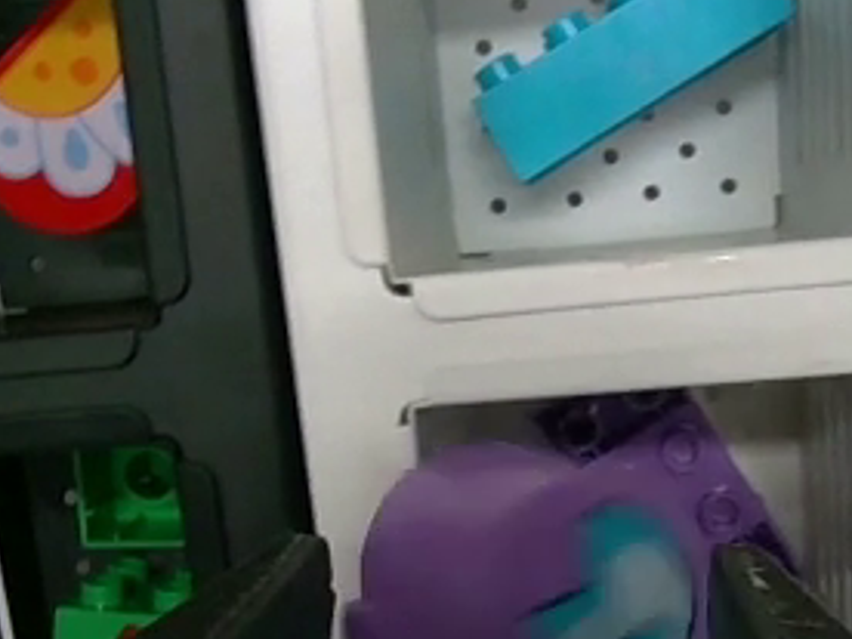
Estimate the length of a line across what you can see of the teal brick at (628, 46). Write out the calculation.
True size ≈ 2.1 cm
Edges: (605, 10), (663, 101)
Apparent size = sqrt((663 - 605)^2 + (101 - 10)^2) = 108 px
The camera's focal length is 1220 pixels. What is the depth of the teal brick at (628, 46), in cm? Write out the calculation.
Distance = focal length * true size / apparent size = 1220 * 2.1 / 108 = 23.7 cm
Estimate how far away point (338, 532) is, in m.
0.180
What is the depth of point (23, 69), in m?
0.240
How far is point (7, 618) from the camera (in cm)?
28.1
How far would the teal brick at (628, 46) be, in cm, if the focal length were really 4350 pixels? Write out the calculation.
Distance = focal length * true size / apparent size = 4350 * 2.1 / 108 = 84.6 cm
